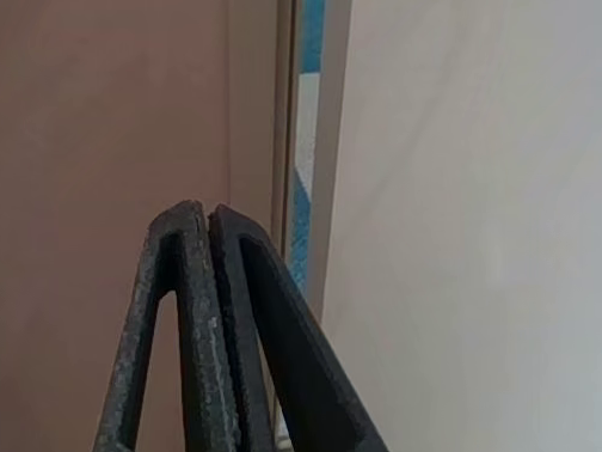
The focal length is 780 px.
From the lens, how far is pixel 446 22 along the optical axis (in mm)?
502

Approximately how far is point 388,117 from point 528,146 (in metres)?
0.110

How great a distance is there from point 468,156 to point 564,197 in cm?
9.6

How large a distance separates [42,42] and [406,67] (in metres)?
0.245

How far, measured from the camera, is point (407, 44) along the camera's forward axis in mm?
505

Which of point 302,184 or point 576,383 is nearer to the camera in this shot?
point 302,184

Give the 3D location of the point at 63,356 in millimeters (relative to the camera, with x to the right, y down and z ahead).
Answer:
(-233, 128, 746)

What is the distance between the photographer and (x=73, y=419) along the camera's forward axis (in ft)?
2.659

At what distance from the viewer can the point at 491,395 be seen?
777 millimetres

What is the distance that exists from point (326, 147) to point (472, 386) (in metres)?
0.318

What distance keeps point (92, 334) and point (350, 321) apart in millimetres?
251

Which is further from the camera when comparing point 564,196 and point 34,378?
point 34,378

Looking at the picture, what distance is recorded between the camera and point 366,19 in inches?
19.09

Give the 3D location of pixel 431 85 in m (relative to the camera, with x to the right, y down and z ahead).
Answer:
(0.079, -0.089, 0.530)

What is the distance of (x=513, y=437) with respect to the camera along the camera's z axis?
84.0 centimetres

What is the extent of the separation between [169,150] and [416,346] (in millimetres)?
269

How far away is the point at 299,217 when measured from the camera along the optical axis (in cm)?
64.9

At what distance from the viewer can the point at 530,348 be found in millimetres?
743

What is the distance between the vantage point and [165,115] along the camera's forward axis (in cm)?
59.6

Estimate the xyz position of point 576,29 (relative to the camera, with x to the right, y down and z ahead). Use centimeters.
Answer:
(16.4, -12.0, 53.2)
